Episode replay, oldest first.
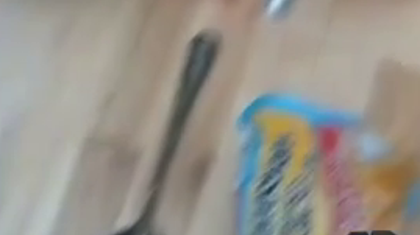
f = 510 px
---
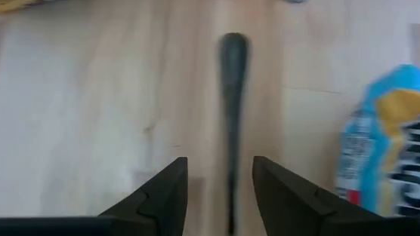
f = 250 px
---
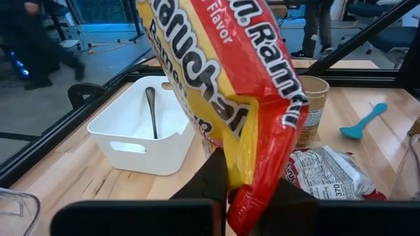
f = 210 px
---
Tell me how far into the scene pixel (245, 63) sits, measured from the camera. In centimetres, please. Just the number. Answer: 7.3
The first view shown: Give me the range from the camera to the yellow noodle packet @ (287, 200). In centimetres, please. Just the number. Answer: 27.1
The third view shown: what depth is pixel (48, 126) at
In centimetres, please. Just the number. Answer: 204.6
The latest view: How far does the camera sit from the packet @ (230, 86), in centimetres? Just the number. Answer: 7.5
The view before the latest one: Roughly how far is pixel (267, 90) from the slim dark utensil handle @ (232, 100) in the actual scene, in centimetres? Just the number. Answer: 2.3
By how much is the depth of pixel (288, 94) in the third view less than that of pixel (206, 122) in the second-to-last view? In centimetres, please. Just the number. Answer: 7.7
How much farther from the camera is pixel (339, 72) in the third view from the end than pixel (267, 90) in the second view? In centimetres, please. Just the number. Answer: 20.0
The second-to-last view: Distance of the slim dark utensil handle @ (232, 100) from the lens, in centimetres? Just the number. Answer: 15.1
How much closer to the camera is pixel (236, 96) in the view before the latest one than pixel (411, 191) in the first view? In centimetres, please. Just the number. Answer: 12.6
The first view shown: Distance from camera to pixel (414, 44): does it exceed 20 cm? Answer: yep
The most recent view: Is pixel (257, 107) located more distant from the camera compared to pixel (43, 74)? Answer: nope
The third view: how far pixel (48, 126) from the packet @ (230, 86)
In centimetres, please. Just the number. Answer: 253.1
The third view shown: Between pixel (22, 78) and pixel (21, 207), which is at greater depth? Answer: pixel (22, 78)
